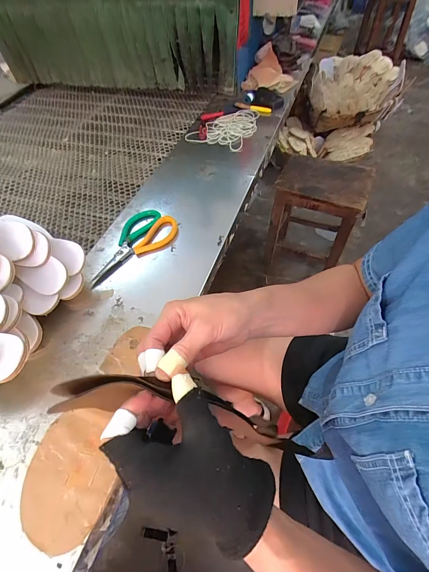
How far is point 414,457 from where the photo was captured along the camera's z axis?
0.585ft

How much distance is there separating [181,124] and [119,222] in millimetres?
409

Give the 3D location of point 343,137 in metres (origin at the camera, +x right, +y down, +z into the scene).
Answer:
(0.743, -0.856, 1.598)

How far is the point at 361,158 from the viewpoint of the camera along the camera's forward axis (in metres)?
1.664

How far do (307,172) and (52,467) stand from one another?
108.5 cm

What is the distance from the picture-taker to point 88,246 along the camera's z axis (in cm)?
55.3

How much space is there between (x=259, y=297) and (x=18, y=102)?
124.3cm

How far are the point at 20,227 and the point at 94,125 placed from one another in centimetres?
62.2

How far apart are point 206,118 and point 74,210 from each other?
439 mm

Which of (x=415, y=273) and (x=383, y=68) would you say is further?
(x=383, y=68)

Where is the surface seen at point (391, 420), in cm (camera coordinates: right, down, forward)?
(13.4, 10.2, 21.0)

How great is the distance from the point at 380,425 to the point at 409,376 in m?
0.045

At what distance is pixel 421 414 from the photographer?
19.5 centimetres

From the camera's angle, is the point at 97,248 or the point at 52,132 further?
the point at 52,132

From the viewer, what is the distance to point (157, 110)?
0.880 meters

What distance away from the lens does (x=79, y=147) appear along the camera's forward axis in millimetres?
784

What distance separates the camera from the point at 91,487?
1.022 feet

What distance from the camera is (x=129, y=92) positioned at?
36.93 inches

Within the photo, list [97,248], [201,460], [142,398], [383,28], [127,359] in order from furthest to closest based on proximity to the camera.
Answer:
[383,28] > [97,248] > [127,359] > [142,398] > [201,460]

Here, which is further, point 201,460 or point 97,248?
point 97,248

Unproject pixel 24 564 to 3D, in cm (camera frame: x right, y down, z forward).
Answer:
(-19.2, 28.0, 27.9)

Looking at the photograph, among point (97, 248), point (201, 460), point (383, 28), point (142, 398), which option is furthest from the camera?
point (383, 28)

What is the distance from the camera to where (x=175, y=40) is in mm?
644
